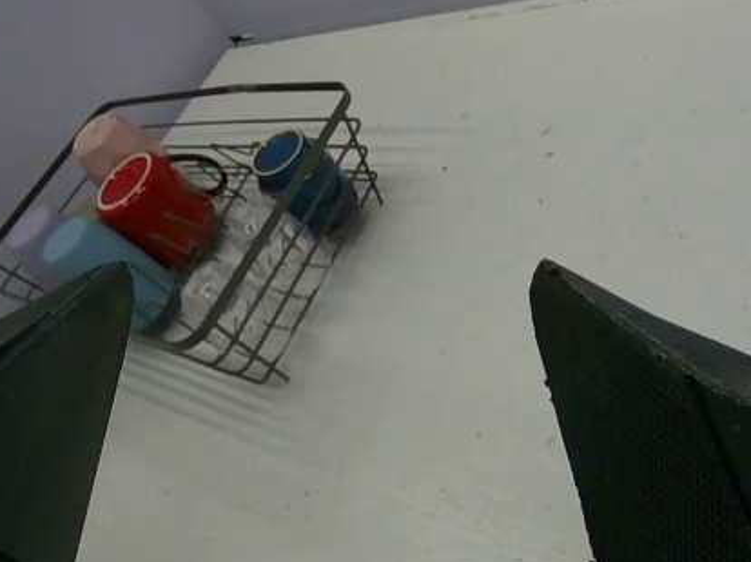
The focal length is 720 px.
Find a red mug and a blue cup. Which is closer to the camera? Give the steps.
Red mug: pixel (147, 202), depth: about 65.8 cm
Blue cup: pixel (325, 202), depth: about 57.8 cm
Comparison: 57.8 < 65.8
Answer: blue cup
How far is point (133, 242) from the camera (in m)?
0.674
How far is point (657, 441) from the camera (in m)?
0.092
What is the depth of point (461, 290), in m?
0.517
